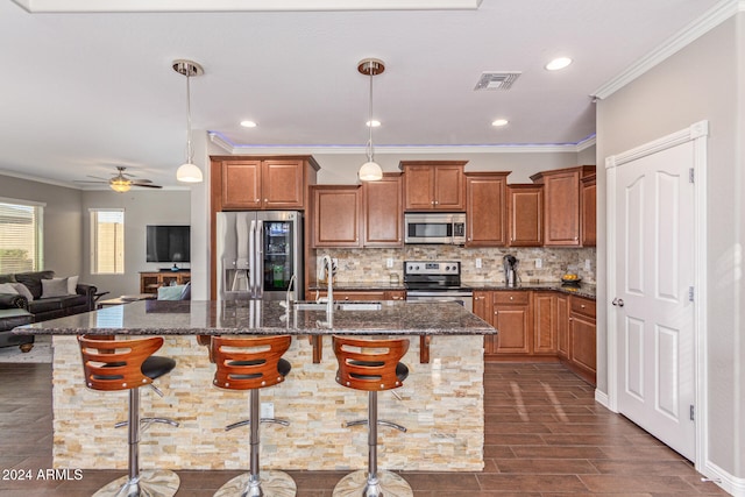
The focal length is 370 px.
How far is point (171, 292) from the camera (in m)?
5.08
